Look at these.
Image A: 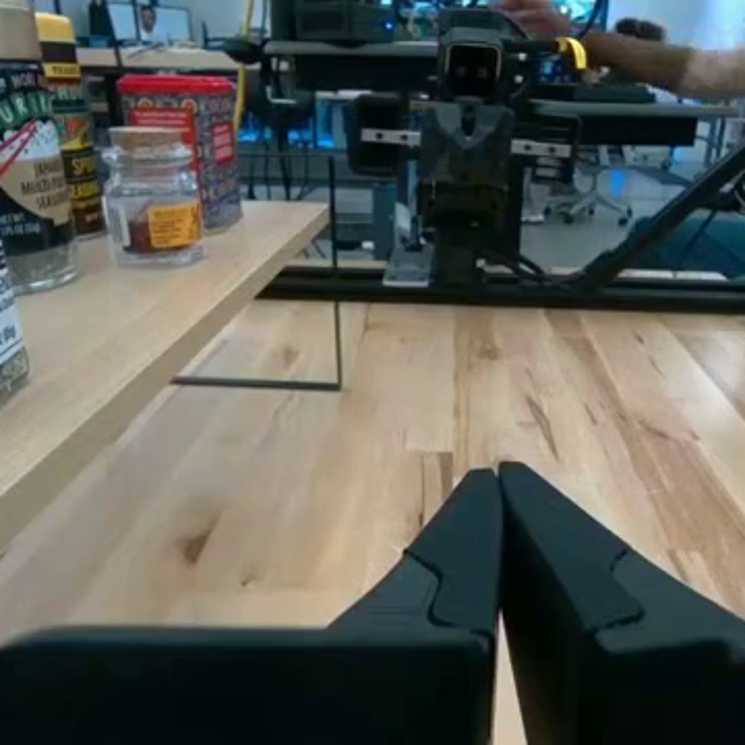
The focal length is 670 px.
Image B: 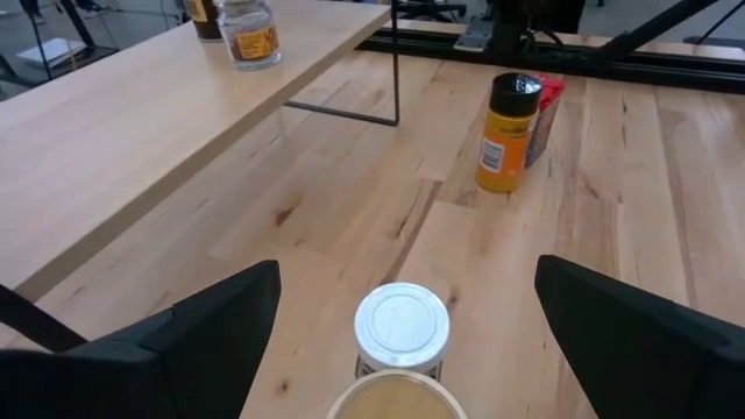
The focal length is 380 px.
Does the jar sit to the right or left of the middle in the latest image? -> left
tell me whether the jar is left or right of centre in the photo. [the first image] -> left
